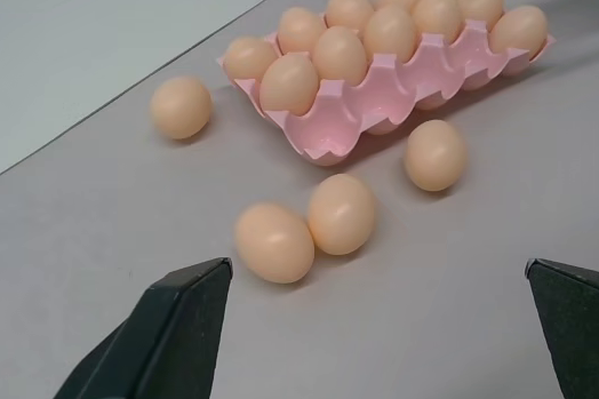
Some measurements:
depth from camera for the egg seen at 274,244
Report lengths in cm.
The distance between the lens and the egg seen at 274,244 is 22 cm.
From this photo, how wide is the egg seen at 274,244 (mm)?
The span of the egg seen at 274,244 from edge to edge is 39 mm.
